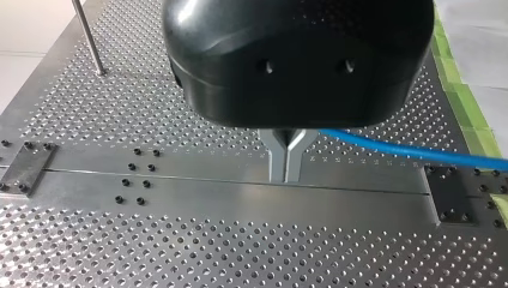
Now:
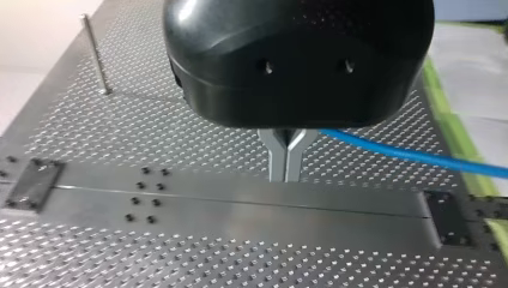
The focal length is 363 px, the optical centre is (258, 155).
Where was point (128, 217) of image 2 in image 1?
[119, 199]
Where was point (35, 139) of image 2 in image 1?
[30, 123]
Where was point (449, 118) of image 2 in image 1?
[459, 88]
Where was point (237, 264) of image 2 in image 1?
[228, 245]
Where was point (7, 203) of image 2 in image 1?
[1, 187]
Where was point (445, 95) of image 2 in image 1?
[454, 64]
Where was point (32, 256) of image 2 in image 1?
[24, 239]
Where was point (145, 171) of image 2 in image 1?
[137, 152]
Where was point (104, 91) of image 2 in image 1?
[99, 72]
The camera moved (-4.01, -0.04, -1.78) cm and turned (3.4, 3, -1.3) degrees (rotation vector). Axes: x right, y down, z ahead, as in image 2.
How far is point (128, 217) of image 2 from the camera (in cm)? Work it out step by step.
Same point in image 1: (119, 199)
Lens distortion: small
Without the rotation = (119, 199) rotated by (-3.4, -3, 1.3) degrees = (94, 219)
Disparity in x = 94 - 128 = -34 px
Pixels from centre = 94 - 258 = -164 px
Depth = (focal length * move right - pixels from centre * move ahead) / disparity = (363 * (-4.01) - (-164) * (-1.78)) / (-34) = (-1455.63 - 291.92) / (-34) = -1747.55 / (-34) = 51.4 cm
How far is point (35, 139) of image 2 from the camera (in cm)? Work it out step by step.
Same point in image 1: (30, 123)
Lens distortion: small
Without the rotation = (30, 123) rotated by (-3.4, -3, 1.3) degrees = (4, 138)
Disparity in x = 4 - 35 = -31 px
Pixels from centre = 4 - 258 = -254 px
Depth = (focal length * move right - pixels from centre * move ahead) / disparity = (363 * (-4.01) - (-254) * (-1.78)) / (-31) = (-1455.63 - 452.12) / (-31) = -1907.75 / (-31) = 61.5 cm
